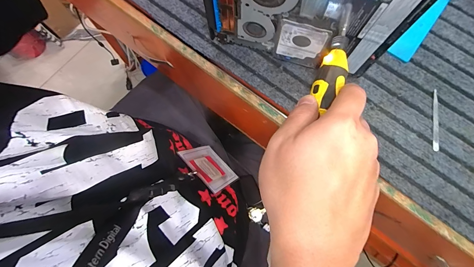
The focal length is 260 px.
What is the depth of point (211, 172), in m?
0.482
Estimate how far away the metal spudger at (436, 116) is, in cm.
40.8
